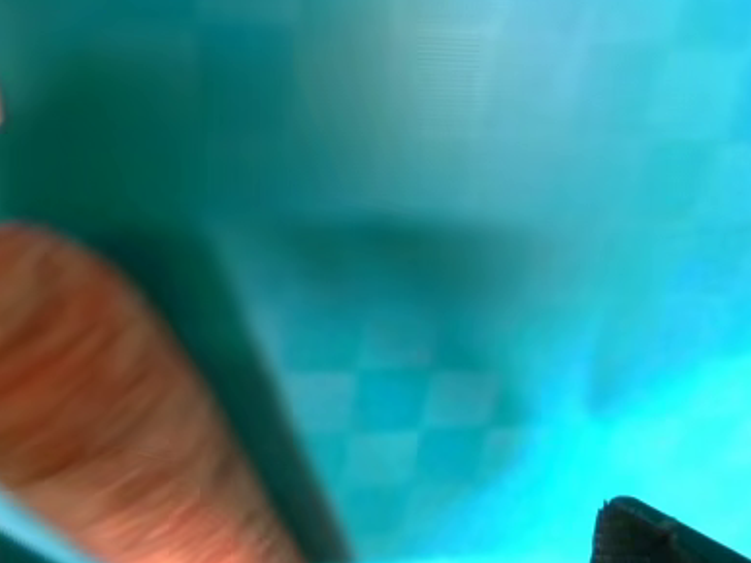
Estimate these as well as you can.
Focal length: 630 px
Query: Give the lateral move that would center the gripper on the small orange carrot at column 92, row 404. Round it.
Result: Left: 3 cm.
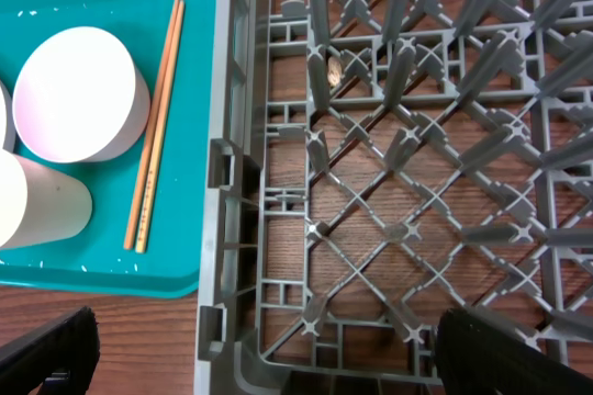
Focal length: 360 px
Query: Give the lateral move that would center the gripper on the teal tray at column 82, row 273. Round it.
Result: Left: 17 cm.
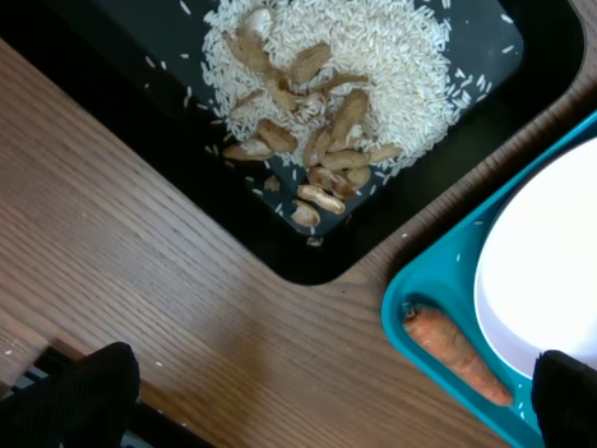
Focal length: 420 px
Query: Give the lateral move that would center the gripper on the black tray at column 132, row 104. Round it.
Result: Left: 11 cm.
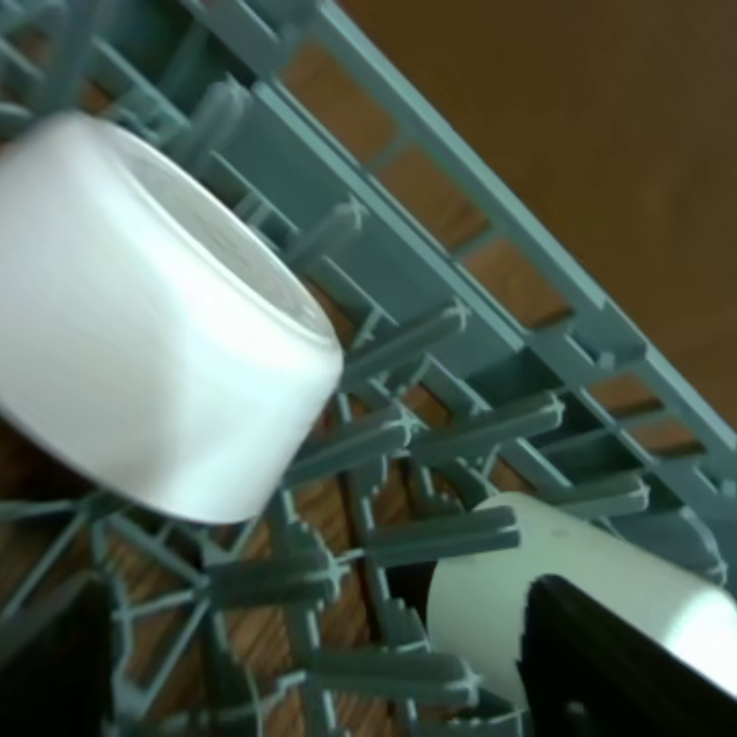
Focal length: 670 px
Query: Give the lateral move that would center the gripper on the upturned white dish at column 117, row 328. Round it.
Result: Left: 4 cm.
